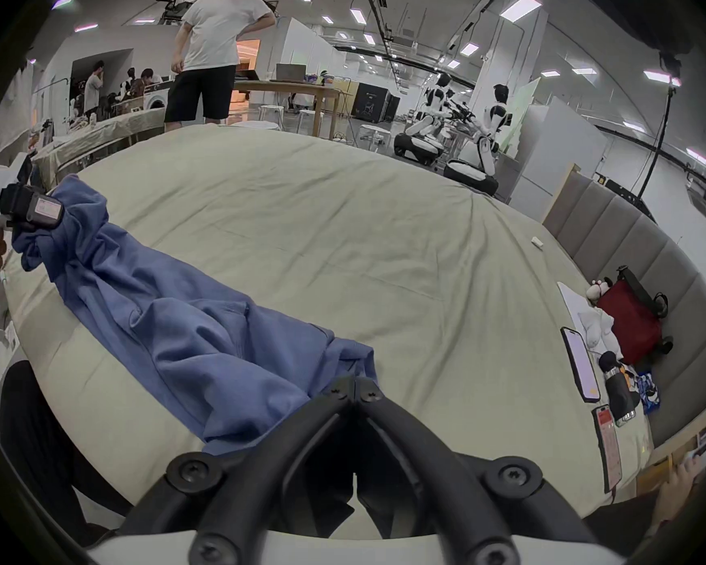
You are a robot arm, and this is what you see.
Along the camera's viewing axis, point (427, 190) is 65.9 centimeters out.
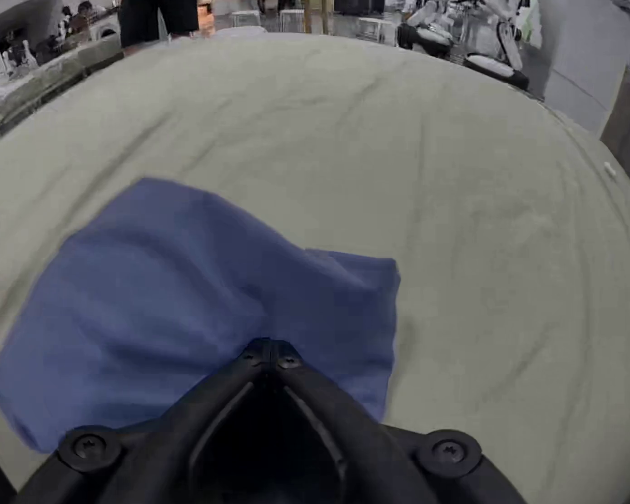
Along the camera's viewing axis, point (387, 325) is 13.5 centimeters out.
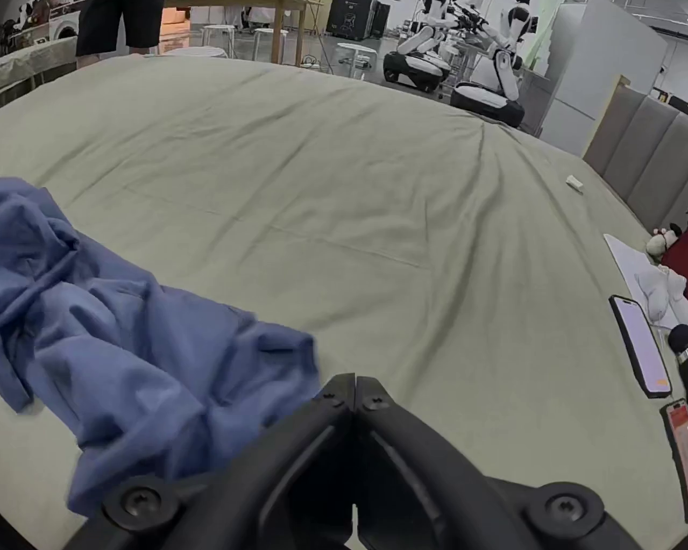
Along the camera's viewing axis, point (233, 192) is 33.0 centimeters out.
